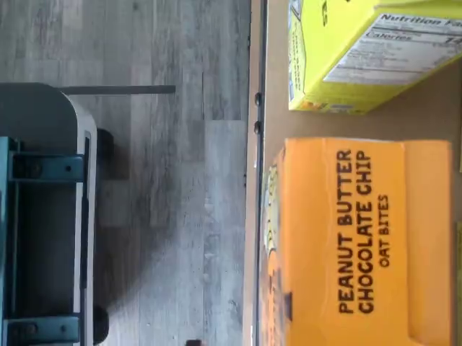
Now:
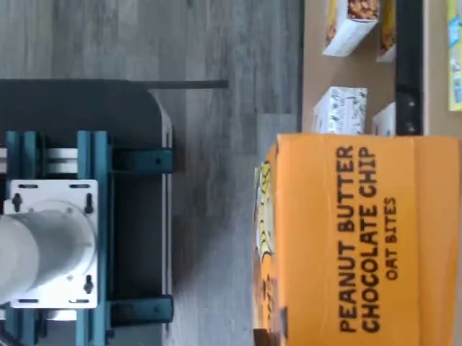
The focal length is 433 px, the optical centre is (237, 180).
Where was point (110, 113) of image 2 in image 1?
[21, 118]
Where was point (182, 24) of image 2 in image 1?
[127, 27]
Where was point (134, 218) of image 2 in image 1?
[45, 229]
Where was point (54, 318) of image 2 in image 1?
out of view
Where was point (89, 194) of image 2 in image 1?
out of view
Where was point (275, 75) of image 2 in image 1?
[223, 80]
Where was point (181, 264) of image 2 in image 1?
[123, 277]
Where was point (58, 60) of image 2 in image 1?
[0, 65]
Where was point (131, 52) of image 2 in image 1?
[74, 56]
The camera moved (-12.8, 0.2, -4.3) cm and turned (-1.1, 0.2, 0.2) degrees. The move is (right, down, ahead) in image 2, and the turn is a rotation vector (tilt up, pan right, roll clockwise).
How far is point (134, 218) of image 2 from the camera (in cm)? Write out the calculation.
In image 1: (45, 229)
Lens distortion: small
With the camera's turn undone = (45, 229) rotated by (1.1, -0.2, -0.2) degrees = (44, 221)
Shift in x = 44 − 134 = -90 px
Pixels from centre = 44 − 237 = -193 px
Depth = (focal length × move right − pixels from centre × move ahead) / shift = (433 × (-12.8) − (-193) × (-4.3)) / (-90) = (-5542.4 − 829.9) / (-90) = -6372.3 / (-90) = 70.8 cm
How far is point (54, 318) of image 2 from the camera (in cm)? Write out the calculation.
In image 1: out of view, so can't triangulate
Estimated depth ≈ 70.6 cm
